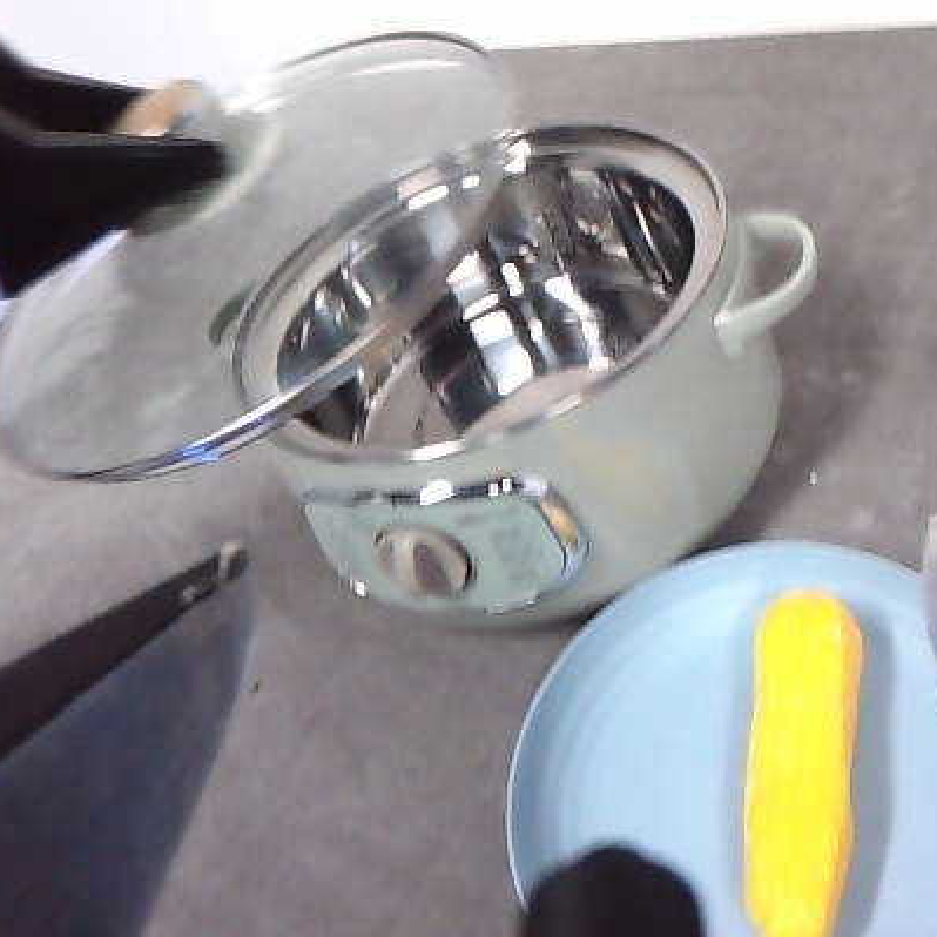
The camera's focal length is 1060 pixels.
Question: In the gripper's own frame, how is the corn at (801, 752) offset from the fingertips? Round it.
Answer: Right by 0.07 m; down by 0.19 m; forward by 0.19 m

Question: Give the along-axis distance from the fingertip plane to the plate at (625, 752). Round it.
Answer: 0.24 m

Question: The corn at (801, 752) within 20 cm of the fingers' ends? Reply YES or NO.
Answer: NO

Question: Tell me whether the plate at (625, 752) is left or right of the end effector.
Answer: Right

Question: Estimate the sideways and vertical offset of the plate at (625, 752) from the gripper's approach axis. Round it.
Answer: Right by 0.01 m; down by 0.23 m

